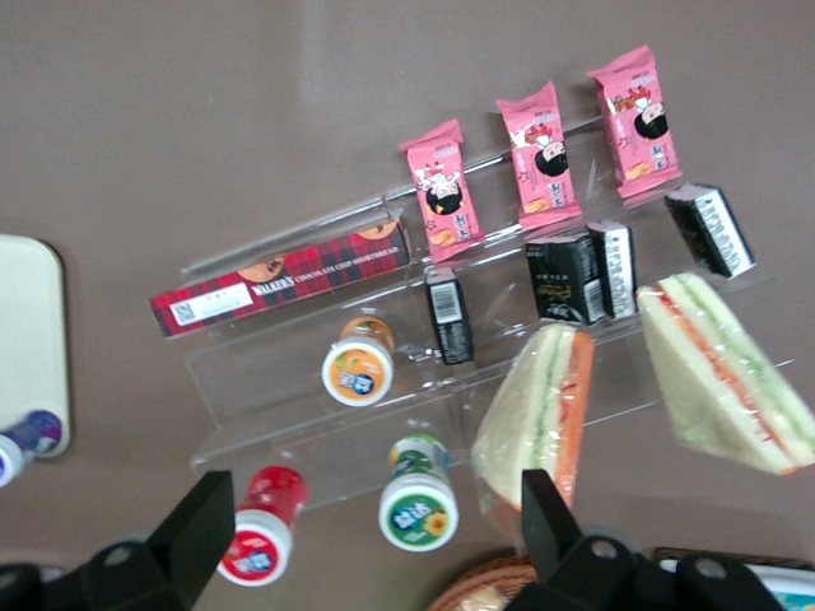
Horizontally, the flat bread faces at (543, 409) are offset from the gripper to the right.
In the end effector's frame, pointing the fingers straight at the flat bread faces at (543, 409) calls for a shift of 4.0 inches right and 1.8 inches down.
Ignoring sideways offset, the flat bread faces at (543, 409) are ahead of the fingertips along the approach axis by 7.6 inches.
